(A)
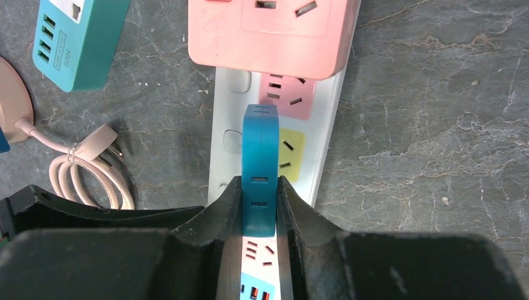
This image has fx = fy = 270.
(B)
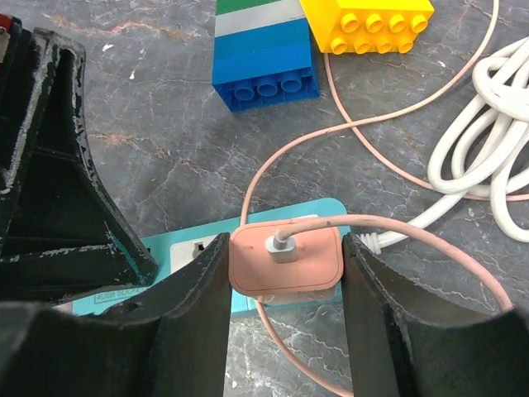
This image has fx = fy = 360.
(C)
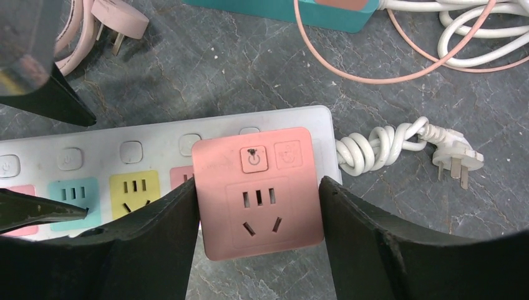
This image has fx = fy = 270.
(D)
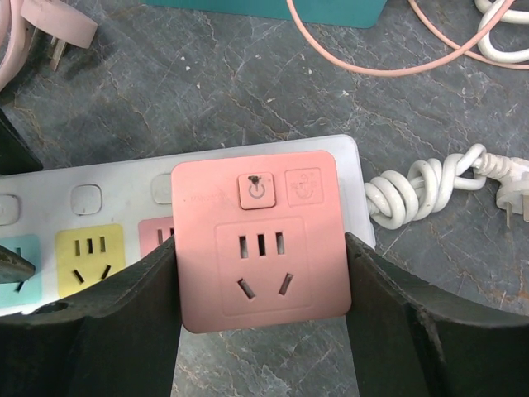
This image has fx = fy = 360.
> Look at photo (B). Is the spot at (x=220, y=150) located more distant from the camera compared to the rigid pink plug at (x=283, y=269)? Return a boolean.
true
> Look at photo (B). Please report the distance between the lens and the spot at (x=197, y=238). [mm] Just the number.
196
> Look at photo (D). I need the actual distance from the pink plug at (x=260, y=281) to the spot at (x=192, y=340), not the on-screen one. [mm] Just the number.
106
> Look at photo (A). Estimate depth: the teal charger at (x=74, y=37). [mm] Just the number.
206
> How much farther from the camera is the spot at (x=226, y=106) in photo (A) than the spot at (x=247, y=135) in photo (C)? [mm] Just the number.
45
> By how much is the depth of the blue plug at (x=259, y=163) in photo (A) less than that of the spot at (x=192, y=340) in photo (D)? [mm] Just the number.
85
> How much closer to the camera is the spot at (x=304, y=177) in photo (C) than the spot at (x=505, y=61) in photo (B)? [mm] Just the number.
51
